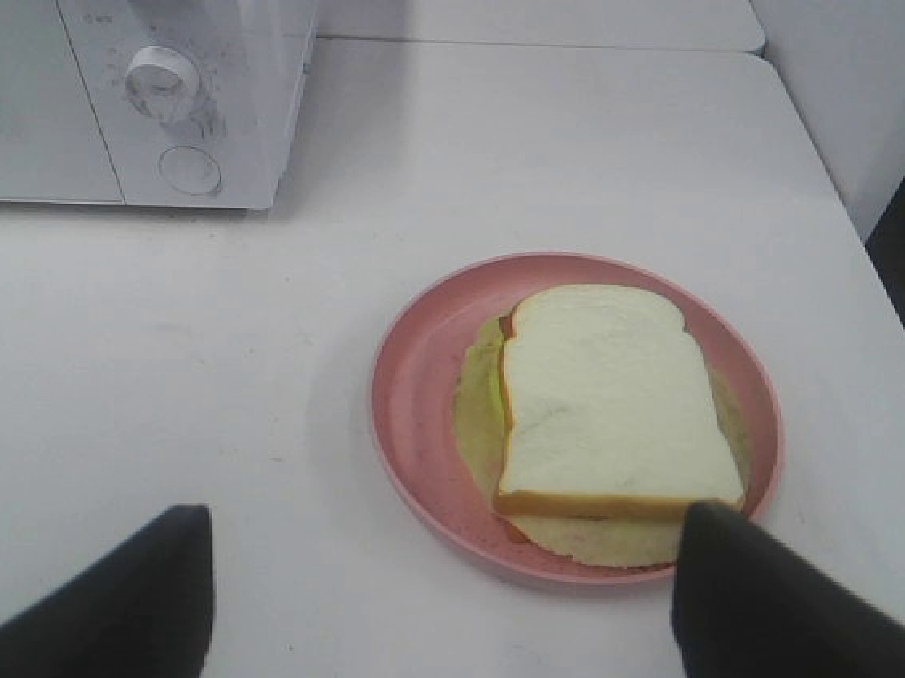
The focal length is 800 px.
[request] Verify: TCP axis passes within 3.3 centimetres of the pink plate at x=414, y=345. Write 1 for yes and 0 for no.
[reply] 0
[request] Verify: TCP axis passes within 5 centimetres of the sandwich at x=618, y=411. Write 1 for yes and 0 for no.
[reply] 0
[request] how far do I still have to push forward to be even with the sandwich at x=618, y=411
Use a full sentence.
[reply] Ignoring sideways offset, the sandwich at x=618, y=411 is ahead of the fingertips along the tool axis by 23.6 centimetres.
